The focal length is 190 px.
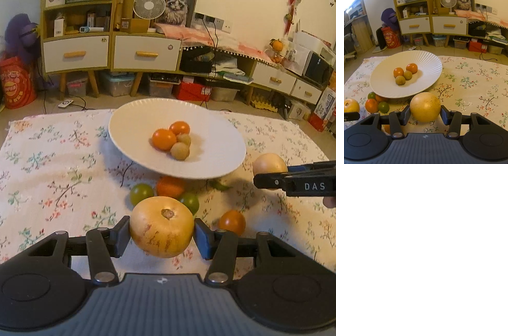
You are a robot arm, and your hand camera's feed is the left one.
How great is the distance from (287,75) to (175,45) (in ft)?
3.049

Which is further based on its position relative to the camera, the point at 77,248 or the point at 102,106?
the point at 102,106

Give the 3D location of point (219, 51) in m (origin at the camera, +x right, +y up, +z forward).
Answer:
(0.322, 0.728, 1.014)

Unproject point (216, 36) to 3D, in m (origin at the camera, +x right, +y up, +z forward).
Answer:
(0.300, 0.811, 0.957)

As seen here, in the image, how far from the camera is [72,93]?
995 millimetres

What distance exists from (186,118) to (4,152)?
1.091ft

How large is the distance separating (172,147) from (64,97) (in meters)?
1.035

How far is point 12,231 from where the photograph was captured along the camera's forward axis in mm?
159

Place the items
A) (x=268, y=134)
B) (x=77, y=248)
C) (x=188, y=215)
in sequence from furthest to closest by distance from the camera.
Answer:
1. (x=268, y=134)
2. (x=188, y=215)
3. (x=77, y=248)

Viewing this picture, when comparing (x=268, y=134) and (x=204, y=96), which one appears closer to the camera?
(x=268, y=134)

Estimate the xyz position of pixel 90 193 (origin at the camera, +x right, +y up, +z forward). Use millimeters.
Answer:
(-95, -31, 223)

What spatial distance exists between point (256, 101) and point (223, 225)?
57.73 inches

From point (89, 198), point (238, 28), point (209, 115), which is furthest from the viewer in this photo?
point (238, 28)

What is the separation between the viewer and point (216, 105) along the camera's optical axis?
1.219 meters

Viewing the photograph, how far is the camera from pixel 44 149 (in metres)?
0.254

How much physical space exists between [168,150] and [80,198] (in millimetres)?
142

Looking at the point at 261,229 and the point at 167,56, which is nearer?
the point at 261,229

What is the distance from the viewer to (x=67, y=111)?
92.5cm

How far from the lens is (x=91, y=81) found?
97.9 centimetres

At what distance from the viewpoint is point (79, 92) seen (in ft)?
3.309

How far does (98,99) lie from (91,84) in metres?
0.104

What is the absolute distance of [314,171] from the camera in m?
0.149

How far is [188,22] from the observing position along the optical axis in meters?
1.014
